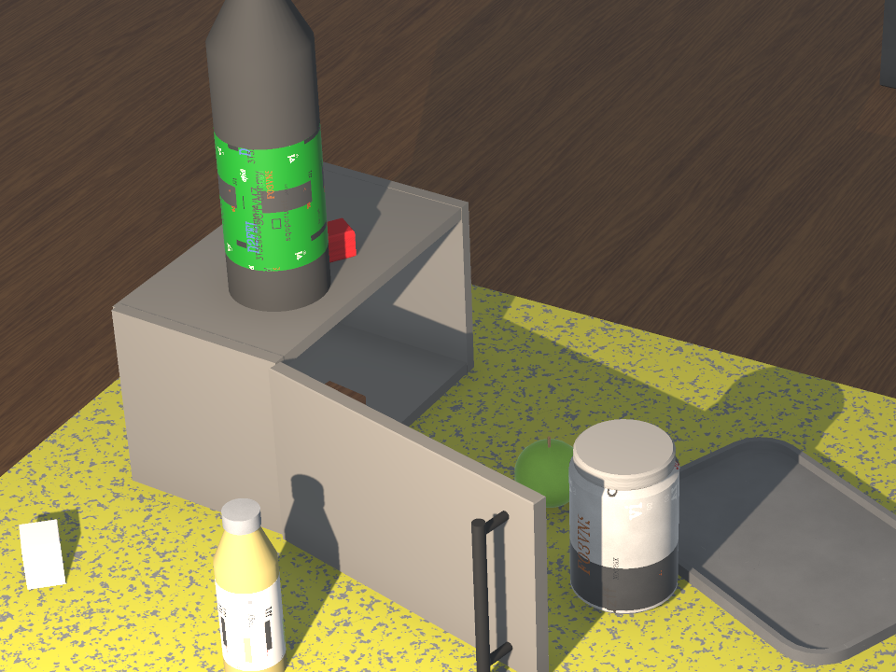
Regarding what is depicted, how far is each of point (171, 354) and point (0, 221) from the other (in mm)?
2192

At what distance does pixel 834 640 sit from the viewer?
2072mm

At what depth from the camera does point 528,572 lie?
6.522ft

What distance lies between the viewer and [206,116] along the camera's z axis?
4.60 metres

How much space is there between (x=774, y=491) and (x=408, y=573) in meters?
0.35

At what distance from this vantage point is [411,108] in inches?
181.03

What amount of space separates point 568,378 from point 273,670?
0.49 m

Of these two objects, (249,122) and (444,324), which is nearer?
(249,122)

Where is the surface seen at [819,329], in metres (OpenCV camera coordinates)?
(0.563, -0.011, 3.946)

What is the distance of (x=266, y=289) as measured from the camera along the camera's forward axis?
2179mm

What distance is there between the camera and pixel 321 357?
243.2cm

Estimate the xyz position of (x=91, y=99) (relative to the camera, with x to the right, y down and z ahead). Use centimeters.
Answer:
(-64.2, -42.5, 467.1)

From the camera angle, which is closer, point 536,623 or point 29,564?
point 536,623

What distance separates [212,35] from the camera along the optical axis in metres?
2.09

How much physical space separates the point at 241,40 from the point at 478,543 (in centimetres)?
44.7

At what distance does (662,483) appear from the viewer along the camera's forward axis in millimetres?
2055

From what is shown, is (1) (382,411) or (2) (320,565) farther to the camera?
(1) (382,411)
